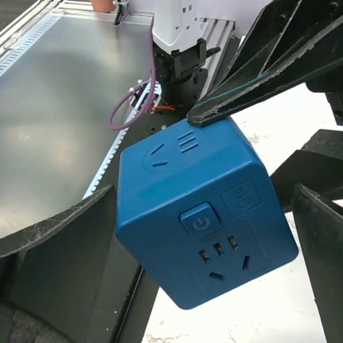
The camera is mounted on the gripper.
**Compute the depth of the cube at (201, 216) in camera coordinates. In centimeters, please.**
11.1 centimeters

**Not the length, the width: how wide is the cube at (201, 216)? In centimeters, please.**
5.9 centimeters

